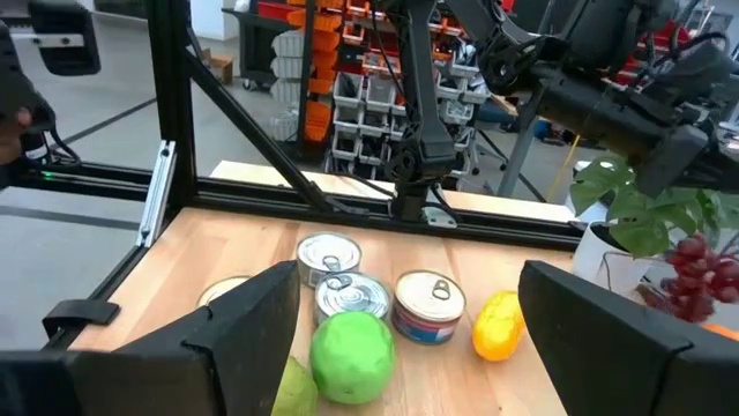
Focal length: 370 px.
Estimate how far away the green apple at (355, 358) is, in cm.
32.5
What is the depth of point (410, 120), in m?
0.55
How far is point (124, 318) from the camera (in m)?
0.39
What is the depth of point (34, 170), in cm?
55.7
